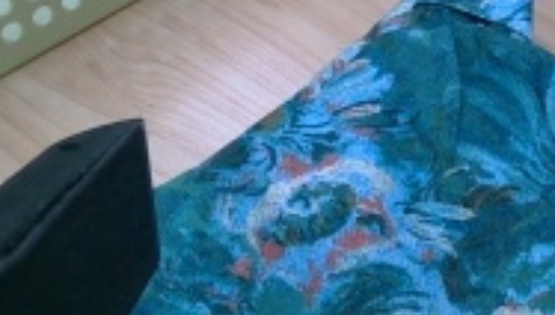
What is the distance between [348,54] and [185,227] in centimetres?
10.9

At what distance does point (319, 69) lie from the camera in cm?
31.8

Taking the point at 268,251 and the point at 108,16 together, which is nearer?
the point at 268,251

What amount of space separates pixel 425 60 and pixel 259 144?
8.2 cm

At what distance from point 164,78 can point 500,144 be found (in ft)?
0.525

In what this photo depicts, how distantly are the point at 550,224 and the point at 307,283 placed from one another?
95 millimetres

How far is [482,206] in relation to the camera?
24.6 cm

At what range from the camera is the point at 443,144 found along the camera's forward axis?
0.858 ft

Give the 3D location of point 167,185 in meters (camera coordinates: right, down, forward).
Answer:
(-0.039, 0.010, 0.247)

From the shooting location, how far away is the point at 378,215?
0.244 metres

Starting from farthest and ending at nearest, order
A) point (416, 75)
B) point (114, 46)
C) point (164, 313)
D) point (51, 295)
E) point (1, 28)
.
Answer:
point (114, 46), point (1, 28), point (416, 75), point (164, 313), point (51, 295)

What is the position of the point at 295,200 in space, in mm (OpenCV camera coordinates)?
(8, 16, 254)

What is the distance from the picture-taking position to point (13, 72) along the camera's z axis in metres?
0.321

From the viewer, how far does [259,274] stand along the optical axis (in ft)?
0.775

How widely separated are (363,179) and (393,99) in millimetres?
41

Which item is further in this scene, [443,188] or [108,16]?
[108,16]

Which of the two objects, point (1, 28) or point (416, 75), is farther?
point (1, 28)

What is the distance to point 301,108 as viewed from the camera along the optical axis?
10.93 inches

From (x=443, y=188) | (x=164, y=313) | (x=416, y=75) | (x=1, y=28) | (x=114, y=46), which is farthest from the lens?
(x=114, y=46)

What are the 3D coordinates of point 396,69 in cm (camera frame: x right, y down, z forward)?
(5.2, -3.8, 27.6)

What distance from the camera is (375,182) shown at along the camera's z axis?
251mm

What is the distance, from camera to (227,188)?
0.250 m

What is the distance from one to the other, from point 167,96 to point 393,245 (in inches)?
5.21
